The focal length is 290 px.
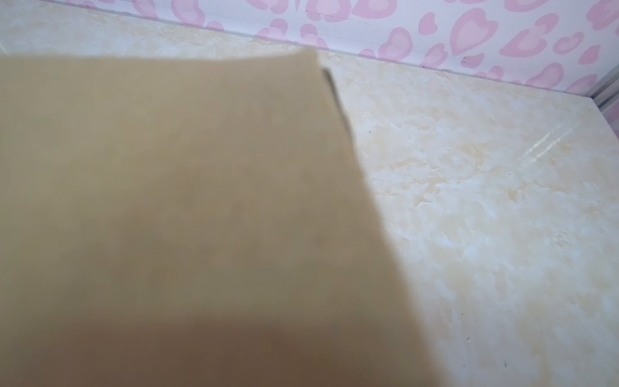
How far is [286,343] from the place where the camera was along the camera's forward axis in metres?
0.062

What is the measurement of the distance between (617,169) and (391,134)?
369 mm

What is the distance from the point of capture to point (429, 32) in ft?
1.761

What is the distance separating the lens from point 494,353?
31.2cm

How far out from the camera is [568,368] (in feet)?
1.050

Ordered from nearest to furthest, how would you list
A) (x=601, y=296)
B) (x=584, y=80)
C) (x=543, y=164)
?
(x=601, y=296) → (x=543, y=164) → (x=584, y=80)

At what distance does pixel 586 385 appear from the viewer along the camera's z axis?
0.315 metres

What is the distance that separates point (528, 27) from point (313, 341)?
65.9 cm

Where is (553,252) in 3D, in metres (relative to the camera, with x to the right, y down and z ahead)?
(0.305, 0.069, 0.394)

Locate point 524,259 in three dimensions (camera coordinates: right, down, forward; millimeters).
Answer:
(261, 76, 379)

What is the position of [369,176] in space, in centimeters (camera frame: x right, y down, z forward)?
(7.9, -2.2, 40.2)

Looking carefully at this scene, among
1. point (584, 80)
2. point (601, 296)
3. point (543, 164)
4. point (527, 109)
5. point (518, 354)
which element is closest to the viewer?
point (518, 354)

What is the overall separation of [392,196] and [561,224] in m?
0.234

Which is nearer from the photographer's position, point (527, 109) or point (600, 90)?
point (527, 109)

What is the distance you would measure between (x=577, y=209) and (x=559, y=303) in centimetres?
15.5

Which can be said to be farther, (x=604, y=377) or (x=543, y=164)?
(x=543, y=164)

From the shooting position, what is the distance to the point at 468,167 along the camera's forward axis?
0.444 m

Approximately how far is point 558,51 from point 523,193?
0.986 ft

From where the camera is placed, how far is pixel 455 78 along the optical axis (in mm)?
551

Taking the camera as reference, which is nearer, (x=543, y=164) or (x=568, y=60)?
(x=543, y=164)

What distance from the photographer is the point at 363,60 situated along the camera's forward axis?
531mm

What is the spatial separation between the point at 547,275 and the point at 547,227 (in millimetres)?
69

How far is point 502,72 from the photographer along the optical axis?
23.37 inches
